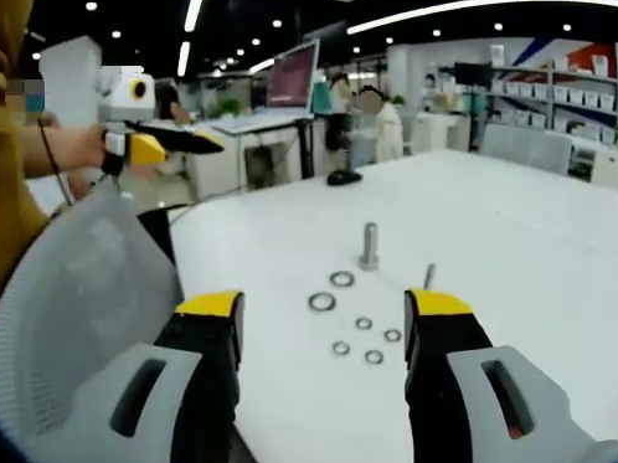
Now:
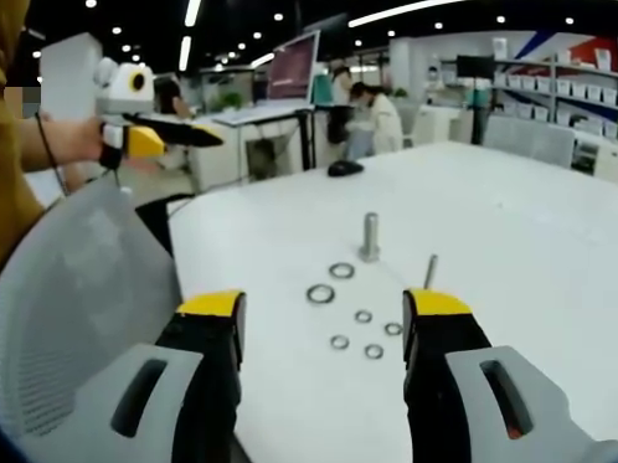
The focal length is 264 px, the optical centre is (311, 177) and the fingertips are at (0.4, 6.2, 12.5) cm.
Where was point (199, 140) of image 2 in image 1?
[198, 148]
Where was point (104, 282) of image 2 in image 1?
[106, 287]
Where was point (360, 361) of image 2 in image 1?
[360, 367]
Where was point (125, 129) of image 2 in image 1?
[127, 137]
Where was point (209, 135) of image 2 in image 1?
[209, 143]
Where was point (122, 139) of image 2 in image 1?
[124, 147]
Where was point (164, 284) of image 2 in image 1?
[167, 291]
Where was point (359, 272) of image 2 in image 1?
[359, 280]
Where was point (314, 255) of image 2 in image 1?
[314, 264]
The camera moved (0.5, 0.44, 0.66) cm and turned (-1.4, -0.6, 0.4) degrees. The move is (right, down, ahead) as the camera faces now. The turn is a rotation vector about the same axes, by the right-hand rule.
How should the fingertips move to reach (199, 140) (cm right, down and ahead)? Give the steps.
In image 1: (198, 148)
Lens distortion: small
Corrected for the turn = (198, 148) rotated by (1.4, 0.6, -0.4) degrees = (201, 142)
Parallax in x = 201 - 199 = 2 px, too small to triangulate
Estimated depth ~ 29.9 cm
Right of the camera ~ -13.7 cm
Down from the camera ~ -4.5 cm
Offset = (right, down, depth) - fingertips = (-13.7, -4.5, 29.9) - (0.4, 6.2, 12.5) = (-14.1, -10.7, 17.4) cm
Would closing now pinch that exact spot? no
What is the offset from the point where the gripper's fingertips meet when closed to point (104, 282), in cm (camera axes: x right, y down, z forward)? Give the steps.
In image 1: (106, 287)
Lens distortion: too large to triangulate
Estimated depth ~ 19.9 cm
Right of the camera ~ -22.0 cm
Down from the camera ~ 11.1 cm
Offset = (right, down, depth) - fingertips = (-22.0, 11.1, 19.9) - (0.4, 6.2, 12.5) = (-22.4, 4.9, 7.4) cm
Would closing now pinch that exact spot? no
